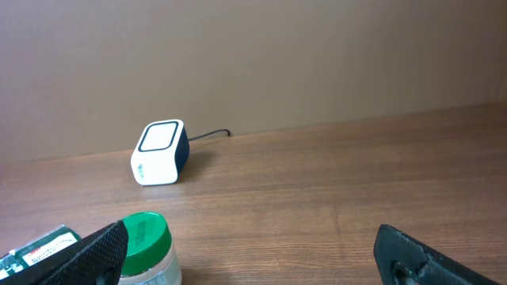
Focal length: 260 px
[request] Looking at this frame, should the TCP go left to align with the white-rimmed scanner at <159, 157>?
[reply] yes
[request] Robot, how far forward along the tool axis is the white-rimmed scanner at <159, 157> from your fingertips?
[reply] 345 mm
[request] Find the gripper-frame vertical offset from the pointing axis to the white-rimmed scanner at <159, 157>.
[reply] down 153 mm
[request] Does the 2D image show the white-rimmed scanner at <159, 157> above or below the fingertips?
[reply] above
